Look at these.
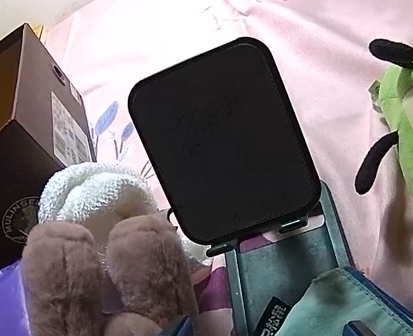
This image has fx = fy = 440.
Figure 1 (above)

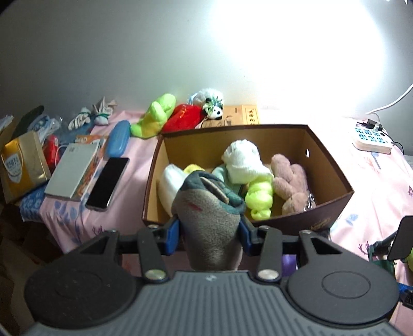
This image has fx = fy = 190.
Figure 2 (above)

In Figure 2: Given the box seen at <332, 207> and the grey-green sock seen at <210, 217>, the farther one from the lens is the box.
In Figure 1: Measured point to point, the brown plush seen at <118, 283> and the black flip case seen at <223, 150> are 7.9 cm apart.
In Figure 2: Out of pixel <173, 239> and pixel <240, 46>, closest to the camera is pixel <173, 239>.
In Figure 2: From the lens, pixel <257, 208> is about 32.9 cm away.
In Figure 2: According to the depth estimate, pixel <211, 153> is 42.9 cm from the camera.
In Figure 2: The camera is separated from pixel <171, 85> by 63.7 cm.
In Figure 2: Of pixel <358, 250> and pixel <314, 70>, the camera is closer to pixel <358, 250>.
